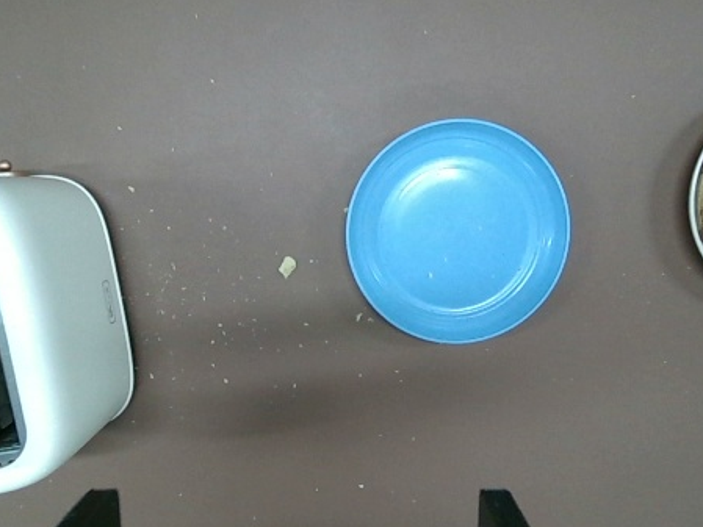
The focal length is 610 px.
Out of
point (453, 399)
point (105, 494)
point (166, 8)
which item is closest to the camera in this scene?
point (105, 494)

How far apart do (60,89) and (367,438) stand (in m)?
0.426

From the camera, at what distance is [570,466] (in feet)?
1.935

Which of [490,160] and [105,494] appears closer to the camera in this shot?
[105,494]

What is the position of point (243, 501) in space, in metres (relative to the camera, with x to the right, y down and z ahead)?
(-0.105, 0.232, 0.584)

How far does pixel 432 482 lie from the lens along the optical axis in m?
0.587

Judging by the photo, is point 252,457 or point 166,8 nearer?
point 166,8

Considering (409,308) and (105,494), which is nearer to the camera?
(105,494)

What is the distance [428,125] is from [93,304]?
31.5 cm

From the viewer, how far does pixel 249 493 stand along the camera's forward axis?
0.583m

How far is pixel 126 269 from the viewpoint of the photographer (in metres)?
0.554

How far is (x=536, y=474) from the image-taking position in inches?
23.22

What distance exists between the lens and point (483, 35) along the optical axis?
54.1 cm

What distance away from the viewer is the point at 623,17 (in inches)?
21.39

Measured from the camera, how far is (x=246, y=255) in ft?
1.826

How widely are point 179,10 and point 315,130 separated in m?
0.158

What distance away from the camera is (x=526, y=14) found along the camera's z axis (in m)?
0.540

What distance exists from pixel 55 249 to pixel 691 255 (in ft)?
1.801

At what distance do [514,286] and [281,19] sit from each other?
317 mm

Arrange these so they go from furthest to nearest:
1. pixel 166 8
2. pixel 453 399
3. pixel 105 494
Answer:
pixel 453 399 > pixel 166 8 > pixel 105 494

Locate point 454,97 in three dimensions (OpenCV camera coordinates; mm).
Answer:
(92, -149, 546)

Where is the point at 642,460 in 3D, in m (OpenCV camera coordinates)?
(0.285, 0.193, 0.591)

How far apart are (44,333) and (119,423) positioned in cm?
19.5
